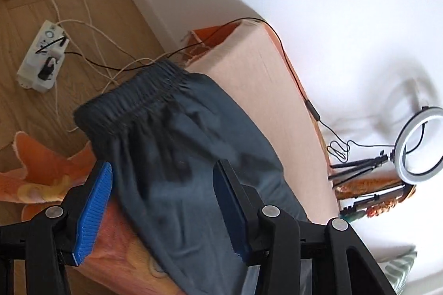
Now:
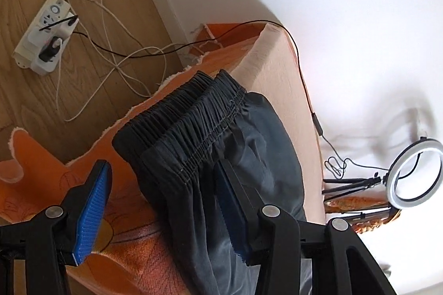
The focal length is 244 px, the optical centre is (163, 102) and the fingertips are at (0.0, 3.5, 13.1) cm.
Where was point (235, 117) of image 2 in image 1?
[172, 92]
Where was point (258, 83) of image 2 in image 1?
[217, 70]
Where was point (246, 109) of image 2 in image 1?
[184, 86]
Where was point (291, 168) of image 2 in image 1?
[256, 142]
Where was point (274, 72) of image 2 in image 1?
[242, 61]
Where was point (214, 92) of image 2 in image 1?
[149, 74]
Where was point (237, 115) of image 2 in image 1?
[174, 90]
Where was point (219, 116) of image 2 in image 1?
[153, 90]
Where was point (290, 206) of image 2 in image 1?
[259, 178]
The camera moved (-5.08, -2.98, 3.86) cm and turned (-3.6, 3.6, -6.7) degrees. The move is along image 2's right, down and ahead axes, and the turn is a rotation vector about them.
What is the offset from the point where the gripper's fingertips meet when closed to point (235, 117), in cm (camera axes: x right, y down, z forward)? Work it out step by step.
Same point in image 1: (172, 92)
Lens distortion: small
Without the rotation = (172, 92) rotated by (3.6, -3.6, 6.7) degrees = (159, 77)
Disparity in x = 159 − 235 = -76 px
Pixels from centre = 159 − 163 = -4 px
Depth = (focal length × move right − pixels from centre × move ahead) ÷ disparity = (244 × (-5.08) − (-4) × 3.86) ÷ (-76) = (-1239.52 − (-15.44)) ÷ (-76) = -1224.08 ÷ (-76) = 16.1 cm
Right of the camera = (x − centre x) × depth ÷ focal length = (235 − 163) × 16.1 ÷ 244 = 4.8 cm
Down from the camera = (y − centre y) × depth ÷ focal length = (117 − 102) × 16.1 ÷ 244 = 1.0 cm
From the fingertips = (right, down, depth) − fingertips = (4.8, 1.0, 16.1) − (0.0, 3.5, 13.1) = (4.8, -2.5, 3.0) cm
Would the fingertips close on that exact spot? no
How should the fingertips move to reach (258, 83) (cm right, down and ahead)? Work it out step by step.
Same point in image 1: (217, 70)
Lens distortion: small
Without the rotation = (217, 70) rotated by (3.6, -3.6, 6.7) degrees = (206, 60)
Disparity in x = 206 − 258 = -52 px
Pixels from centre = 206 − 163 = 43 px
Depth = (focal length × move right − pixels from centre × move ahead) ÷ disparity = (244 × (-5.08) − 43 × 3.86) ÷ (-52) = (-1239.52 − 165.98) ÷ (-52) = -1405.5 ÷ (-52) = 27.0 cm
Right of the camera ≈ 11.1 cm
Down from the camera ≈ -2.2 cm
From the fingertips = (right, down, depth) − fingertips = (11.1, -2.2, 27.0) − (0.0, 3.5, 13.1) = (11.1, -5.7, 13.9) cm
Would the fingertips close on that exact spot? no
